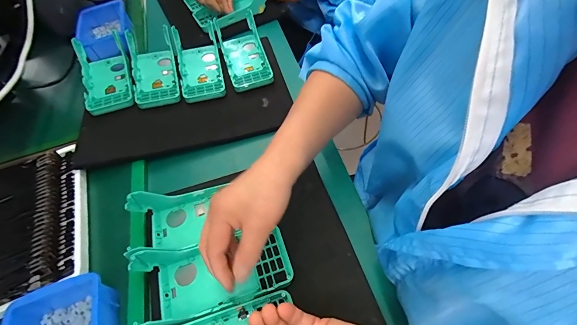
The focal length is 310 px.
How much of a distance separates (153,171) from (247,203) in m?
0.279

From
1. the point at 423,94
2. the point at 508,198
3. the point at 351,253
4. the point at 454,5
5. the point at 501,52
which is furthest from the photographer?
the point at 351,253

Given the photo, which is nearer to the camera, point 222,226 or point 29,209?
point 222,226

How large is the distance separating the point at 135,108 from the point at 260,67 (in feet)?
0.755

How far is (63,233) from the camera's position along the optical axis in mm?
398

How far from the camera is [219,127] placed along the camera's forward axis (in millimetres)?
506

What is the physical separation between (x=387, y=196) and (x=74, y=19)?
0.727 m

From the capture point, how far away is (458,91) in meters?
0.234

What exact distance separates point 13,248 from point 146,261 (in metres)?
0.185

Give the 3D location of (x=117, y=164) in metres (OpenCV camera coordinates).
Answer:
(-0.261, 0.002, 0.465)

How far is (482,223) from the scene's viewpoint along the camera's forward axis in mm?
173

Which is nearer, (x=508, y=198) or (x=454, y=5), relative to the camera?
(x=508, y=198)

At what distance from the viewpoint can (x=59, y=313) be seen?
1.142 feet

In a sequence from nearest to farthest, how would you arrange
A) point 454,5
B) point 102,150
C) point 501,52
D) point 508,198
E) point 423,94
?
point 501,52 < point 508,198 < point 454,5 < point 423,94 < point 102,150

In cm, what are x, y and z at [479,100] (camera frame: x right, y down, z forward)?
(9.9, -3.2, 16.0)

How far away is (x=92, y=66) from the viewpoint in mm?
577

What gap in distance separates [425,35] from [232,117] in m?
0.341

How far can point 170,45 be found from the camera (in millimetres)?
575

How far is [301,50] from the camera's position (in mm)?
909

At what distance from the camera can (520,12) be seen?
0.493ft

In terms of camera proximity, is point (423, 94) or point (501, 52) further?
point (423, 94)

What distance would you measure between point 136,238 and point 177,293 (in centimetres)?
10.2

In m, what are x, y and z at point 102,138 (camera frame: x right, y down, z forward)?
(-0.293, -0.038, 0.477)
